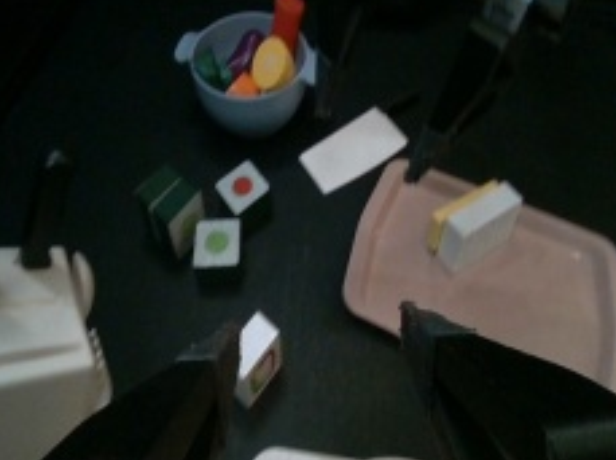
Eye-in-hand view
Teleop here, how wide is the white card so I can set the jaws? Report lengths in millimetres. It's about 47 millimeters across.
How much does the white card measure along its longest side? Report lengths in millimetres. 101 millimeters end to end.
